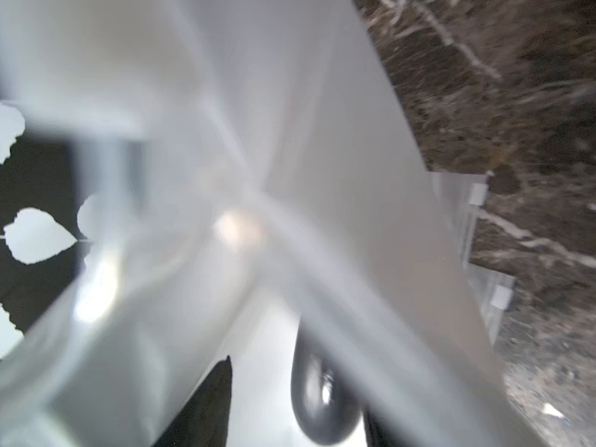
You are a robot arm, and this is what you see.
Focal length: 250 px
Find the distance between the surface at [0, 146] and the camera. (in cm) Just the number. Answer: 41.5
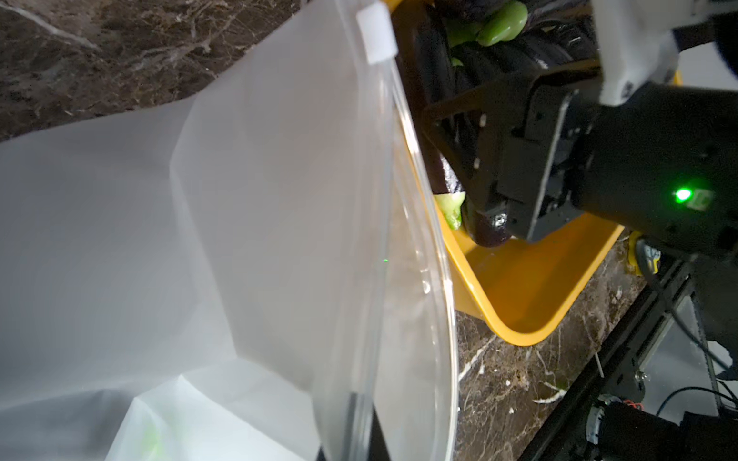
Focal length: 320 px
Find the distance between the surface at [497, 51] and the camera. (in cm) Just the number. Answer: 26.6
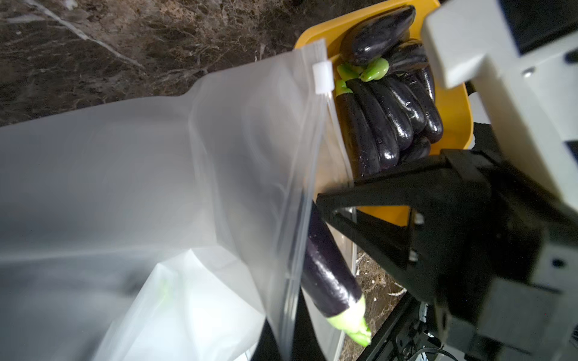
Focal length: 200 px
Find the distance between the surface at [405, 22] and the camera. (in cm) Just the number. Answer: 28.0
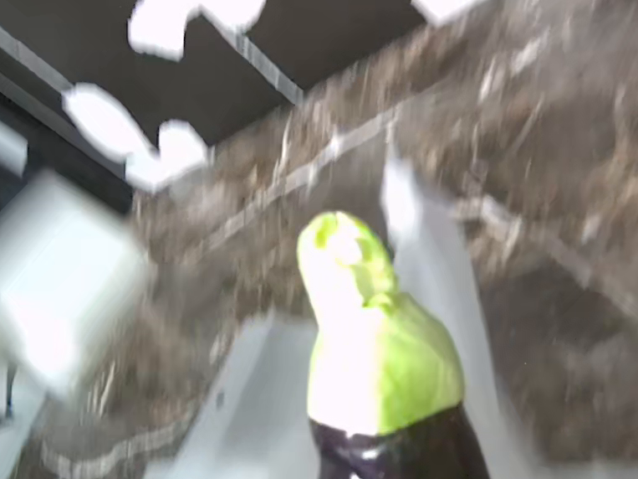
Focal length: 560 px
Find the distance between the surface at [560, 335] and the camera. (in cm) Just the number. Answer: 22.1
